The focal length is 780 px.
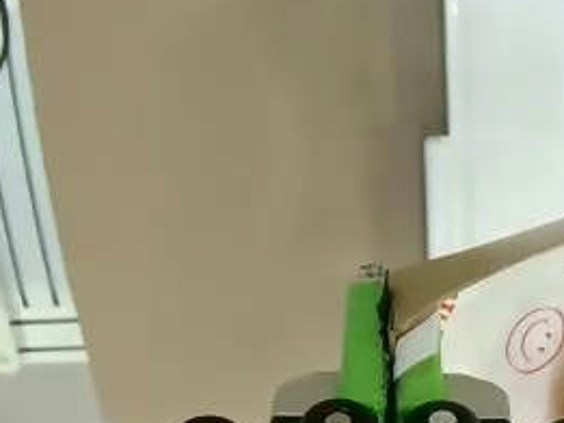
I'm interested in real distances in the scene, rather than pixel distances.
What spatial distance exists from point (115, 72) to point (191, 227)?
0.111m

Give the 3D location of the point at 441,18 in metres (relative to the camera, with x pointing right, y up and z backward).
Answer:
(0.096, 0.116, -0.455)

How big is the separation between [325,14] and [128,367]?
0.928ft

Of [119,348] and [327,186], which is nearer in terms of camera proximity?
[327,186]

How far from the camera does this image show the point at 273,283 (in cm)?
52.3

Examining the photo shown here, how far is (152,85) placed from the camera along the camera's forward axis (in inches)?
18.59

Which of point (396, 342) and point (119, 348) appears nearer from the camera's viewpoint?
point (396, 342)

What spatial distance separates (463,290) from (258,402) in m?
0.438

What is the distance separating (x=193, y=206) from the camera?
1.647 ft

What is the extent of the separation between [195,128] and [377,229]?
0.440 feet

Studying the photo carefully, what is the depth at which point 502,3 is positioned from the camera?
44.5 cm

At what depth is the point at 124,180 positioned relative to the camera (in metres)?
0.496

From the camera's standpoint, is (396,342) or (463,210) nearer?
(396,342)

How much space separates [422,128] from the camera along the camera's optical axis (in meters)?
0.482

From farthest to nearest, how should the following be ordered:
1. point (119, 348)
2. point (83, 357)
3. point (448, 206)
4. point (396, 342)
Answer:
point (83, 357), point (119, 348), point (448, 206), point (396, 342)

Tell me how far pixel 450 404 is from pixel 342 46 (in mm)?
377

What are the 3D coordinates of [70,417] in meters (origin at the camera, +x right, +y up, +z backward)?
(-0.472, -0.461, -1.664)

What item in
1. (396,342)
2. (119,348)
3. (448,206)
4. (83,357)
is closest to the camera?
(396,342)

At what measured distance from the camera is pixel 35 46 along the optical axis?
463 mm

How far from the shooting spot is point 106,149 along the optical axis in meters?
0.488

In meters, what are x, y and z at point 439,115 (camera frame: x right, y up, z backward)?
(0.098, 0.059, -0.479)

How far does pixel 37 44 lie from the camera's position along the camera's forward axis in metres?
0.463

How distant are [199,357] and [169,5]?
0.243 metres
